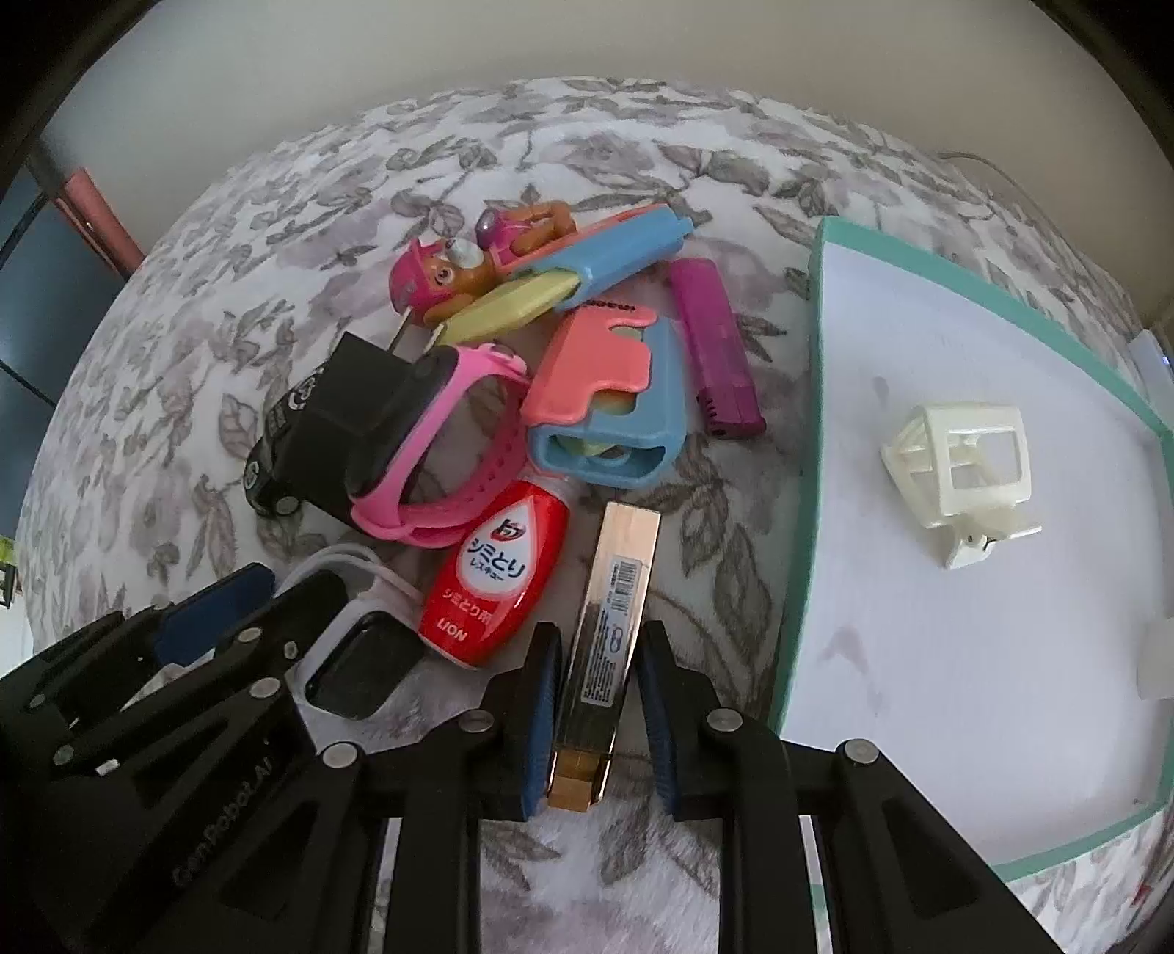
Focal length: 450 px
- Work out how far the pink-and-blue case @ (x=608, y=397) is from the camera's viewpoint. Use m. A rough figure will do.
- Approximately 0.11 meters.
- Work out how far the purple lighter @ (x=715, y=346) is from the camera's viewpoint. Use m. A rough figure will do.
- Approximately 0.15 meters.
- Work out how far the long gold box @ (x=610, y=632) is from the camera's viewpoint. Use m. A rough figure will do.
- Approximately 0.11 meters.
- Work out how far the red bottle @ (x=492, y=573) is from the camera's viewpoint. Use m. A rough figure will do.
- Approximately 0.12 meters.
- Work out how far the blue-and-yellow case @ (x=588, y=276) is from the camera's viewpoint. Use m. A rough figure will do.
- Approximately 0.13 meters.
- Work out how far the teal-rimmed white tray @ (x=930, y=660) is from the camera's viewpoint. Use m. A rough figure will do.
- Approximately 0.11 meters.
